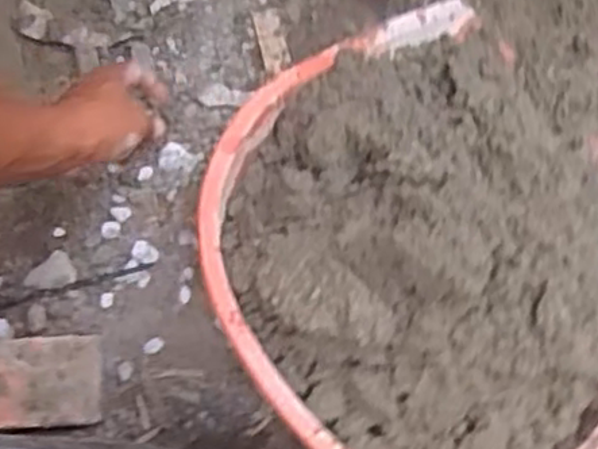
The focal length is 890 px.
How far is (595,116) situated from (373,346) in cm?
35.9

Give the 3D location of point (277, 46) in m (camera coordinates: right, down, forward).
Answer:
(-0.023, -0.184, 0.907)

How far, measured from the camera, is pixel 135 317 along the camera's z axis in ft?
2.746

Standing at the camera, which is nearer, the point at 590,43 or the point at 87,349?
the point at 87,349

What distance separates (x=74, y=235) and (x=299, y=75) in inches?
10.20

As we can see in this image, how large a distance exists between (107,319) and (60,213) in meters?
0.115

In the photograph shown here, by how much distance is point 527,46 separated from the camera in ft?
2.891

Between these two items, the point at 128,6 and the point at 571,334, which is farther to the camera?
the point at 128,6

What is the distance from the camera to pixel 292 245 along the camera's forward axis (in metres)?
0.712

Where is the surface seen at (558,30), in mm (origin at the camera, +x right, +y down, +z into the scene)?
(261, -196, 885)

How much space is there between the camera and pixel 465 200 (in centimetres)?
67.8

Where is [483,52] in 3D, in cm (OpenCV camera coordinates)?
(18.0, -16.8, 85.5)

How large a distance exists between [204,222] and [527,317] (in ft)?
0.868

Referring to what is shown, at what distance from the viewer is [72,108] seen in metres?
0.627

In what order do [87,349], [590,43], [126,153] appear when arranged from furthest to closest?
[590,43] → [87,349] → [126,153]

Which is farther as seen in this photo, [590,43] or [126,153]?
[590,43]

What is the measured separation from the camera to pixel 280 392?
675 millimetres

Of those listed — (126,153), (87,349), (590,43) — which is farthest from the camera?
(590,43)

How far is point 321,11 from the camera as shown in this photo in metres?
0.920

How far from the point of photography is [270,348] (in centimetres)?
70.1

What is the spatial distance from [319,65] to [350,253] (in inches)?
8.38

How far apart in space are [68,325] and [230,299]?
7.96 inches

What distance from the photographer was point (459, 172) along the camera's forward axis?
699 mm
